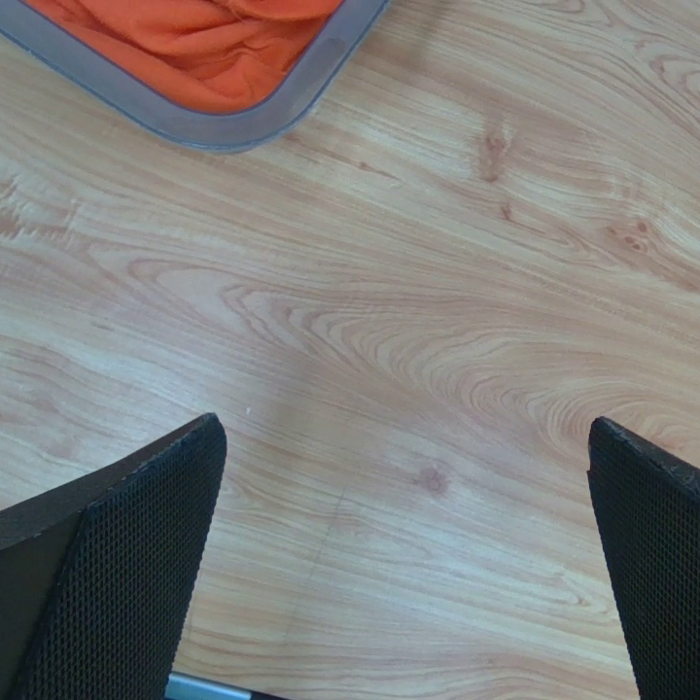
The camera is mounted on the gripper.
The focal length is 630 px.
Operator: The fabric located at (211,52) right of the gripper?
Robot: No
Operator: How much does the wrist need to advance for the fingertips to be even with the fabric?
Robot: ~191 mm
